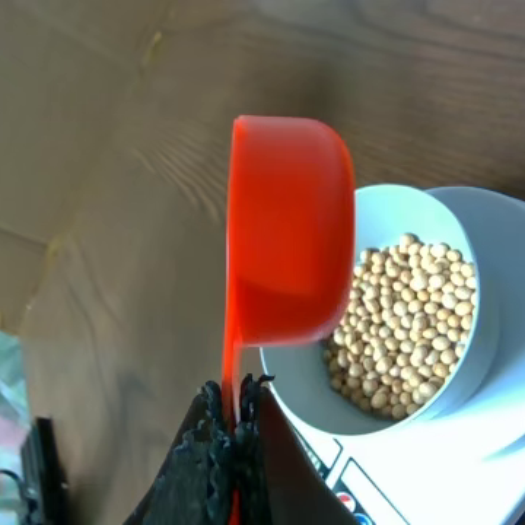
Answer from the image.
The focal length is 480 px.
[INFO] EE-frame delta to the scoop: Right by 1.5 cm, then up by 4.3 cm, then forward by 2.9 cm.
[INFO] the bowl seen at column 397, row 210 fingertip range: 17.6 cm.
[INFO] gripper translation to the scale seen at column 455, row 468: Right by 10.9 cm, then down by 10.8 cm, then forward by 8.7 cm.
